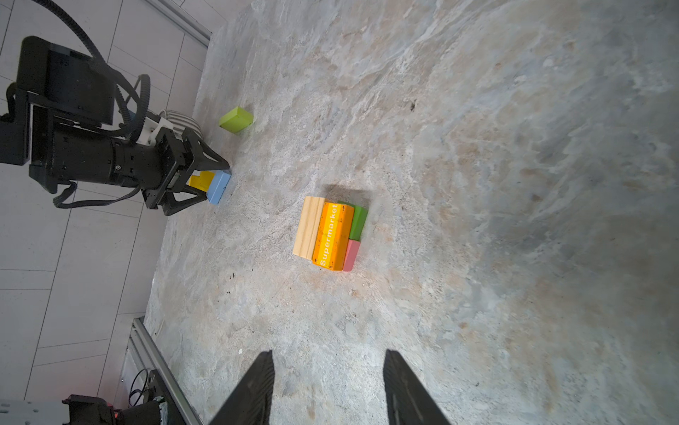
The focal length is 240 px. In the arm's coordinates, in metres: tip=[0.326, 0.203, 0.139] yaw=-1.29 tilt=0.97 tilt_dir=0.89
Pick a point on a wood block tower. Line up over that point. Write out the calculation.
Wood block tower: pixel (331, 236)
Spot straight below the gripper: (425, 333)
Gap right in the picture ≈ -0.067 m
Gap up in the picture ≈ 0.078 m
Picture right, in the arm's axes = (cos(yaw), sin(yaw)) = (cos(-1.29), sin(-1.29)) = (0.277, -0.961)
Picture up, in the arm's axes = (-sin(yaw), cos(yaw)) = (0.961, 0.277)
Move = gap right · picture right + gap up · picture up = -0.067 · (0.277, -0.961) + 0.078 · (0.961, 0.277) = (0.056, 0.086) m
Target = tip + move = (0.326, 0.203) + (0.056, 0.086) = (0.382, 0.289) m
Distance to move = √(0.056² + 0.086²) = 0.103 m
Lined up before the move (within 0.02 m)? 0.103 ≥ 0.02, so no
